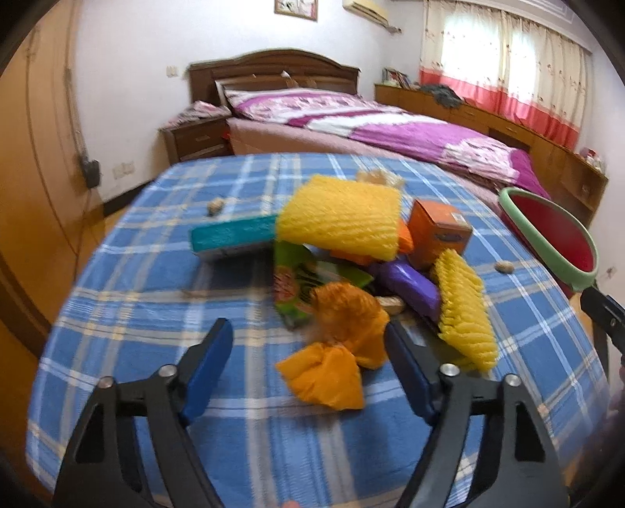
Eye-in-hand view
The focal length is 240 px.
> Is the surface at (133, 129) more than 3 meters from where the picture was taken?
No.
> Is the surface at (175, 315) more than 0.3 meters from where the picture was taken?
No.
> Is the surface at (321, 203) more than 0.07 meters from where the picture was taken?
Yes.
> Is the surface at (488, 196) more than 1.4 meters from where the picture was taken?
No.
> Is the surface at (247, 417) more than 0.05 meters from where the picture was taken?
Yes.
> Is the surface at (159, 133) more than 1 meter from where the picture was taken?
Yes.
